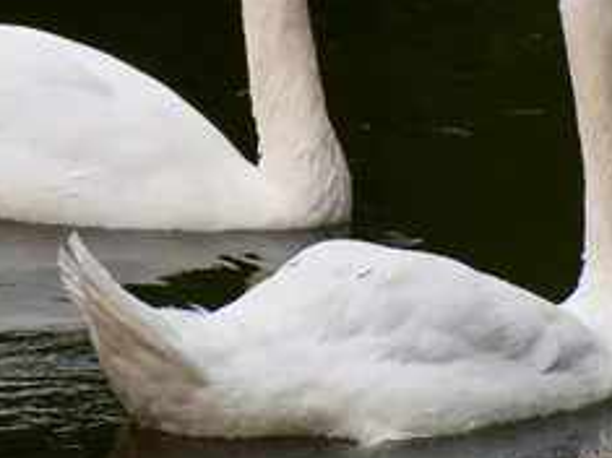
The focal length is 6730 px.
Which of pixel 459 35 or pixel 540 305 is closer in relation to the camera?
pixel 540 305

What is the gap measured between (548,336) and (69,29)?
8198 millimetres

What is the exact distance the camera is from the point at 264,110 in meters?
25.6

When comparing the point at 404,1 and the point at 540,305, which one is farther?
the point at 404,1

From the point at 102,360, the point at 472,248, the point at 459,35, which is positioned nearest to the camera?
the point at 102,360

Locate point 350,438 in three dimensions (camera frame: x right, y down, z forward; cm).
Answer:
(13, 63, 2017)

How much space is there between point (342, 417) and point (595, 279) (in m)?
1.93

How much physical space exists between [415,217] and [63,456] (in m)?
5.22

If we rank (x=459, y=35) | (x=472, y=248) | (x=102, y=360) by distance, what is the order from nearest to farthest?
(x=102, y=360) → (x=472, y=248) → (x=459, y=35)

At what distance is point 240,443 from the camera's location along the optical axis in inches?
786

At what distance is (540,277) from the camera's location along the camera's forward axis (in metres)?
23.2

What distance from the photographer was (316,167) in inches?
981

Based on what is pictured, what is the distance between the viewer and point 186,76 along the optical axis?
27.7 meters

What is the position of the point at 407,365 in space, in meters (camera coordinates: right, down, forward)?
(0.30, 0.41, 20.21)

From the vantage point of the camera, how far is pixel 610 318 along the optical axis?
70.5 feet

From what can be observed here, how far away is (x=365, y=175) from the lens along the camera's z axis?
25.9 meters

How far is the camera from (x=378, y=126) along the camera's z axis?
1052 inches

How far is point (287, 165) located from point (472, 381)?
4.72 meters

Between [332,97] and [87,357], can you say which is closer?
[87,357]

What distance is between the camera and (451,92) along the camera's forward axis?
88.8 ft

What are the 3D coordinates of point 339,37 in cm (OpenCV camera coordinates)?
(14, -82, 2880)

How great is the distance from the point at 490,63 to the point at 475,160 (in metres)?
2.21

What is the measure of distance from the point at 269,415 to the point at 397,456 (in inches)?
17.1
